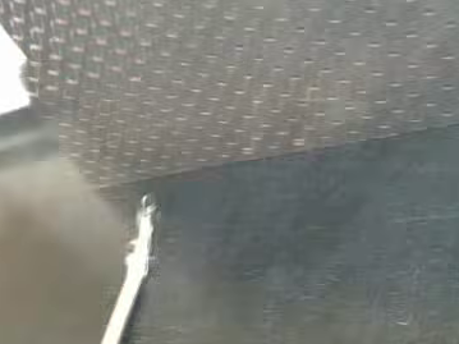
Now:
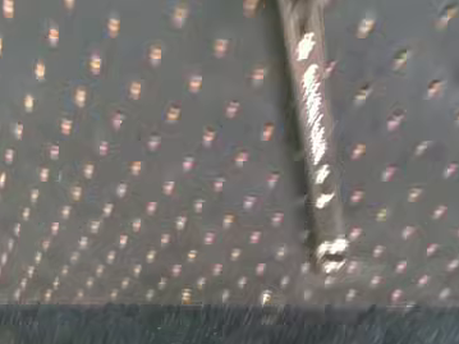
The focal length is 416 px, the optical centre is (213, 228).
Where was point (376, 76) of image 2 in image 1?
out of view
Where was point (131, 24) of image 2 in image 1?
out of view
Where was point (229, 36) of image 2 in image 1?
out of view
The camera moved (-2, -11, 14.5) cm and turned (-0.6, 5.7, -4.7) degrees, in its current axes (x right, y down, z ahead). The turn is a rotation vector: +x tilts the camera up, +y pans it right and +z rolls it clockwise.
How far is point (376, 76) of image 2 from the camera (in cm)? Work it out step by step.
Match in image 1: out of view, so can't triangulate
Depth ≈ 15.6 cm
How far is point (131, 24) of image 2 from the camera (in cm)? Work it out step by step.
Match in image 1: out of view, so can't triangulate
Depth ≈ 15.6 cm
